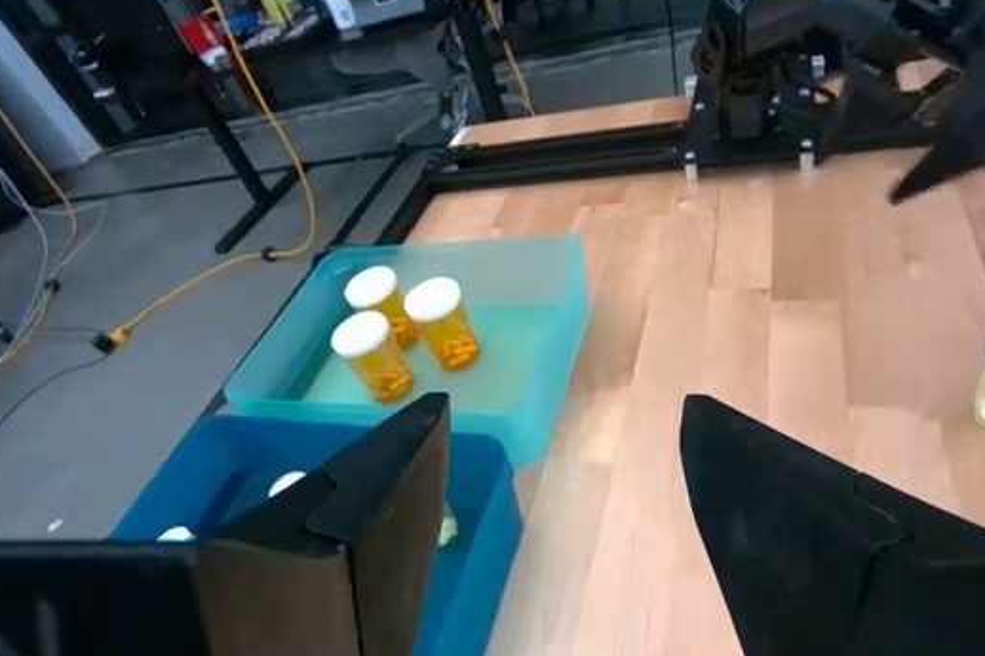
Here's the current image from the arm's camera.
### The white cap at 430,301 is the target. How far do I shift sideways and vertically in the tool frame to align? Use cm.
Left 7.4 cm, down 9.3 cm.

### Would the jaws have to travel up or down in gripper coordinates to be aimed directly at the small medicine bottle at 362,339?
Down.

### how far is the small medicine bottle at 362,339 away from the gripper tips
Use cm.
Roughly 38.3 cm.

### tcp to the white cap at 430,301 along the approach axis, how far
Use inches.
Roughly 14.3 in.

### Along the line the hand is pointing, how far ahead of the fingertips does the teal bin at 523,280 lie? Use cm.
Roughly 41.9 cm.

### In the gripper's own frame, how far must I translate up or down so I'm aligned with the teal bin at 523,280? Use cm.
Down 9.1 cm.

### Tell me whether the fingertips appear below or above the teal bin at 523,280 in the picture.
Below.

